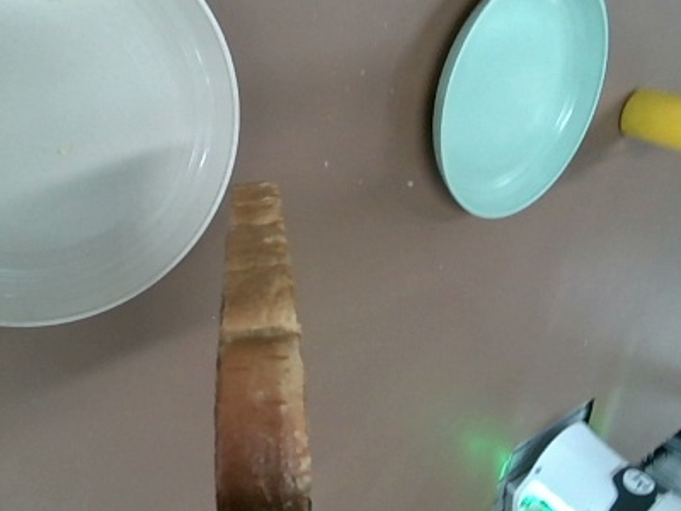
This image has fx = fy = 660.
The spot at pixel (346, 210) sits 491 mm from the camera.
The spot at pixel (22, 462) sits 393 mm from the camera.
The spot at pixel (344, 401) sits 581 mm from the camera.
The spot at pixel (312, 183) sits 459 mm from the camera.
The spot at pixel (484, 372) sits 726 mm from the camera.
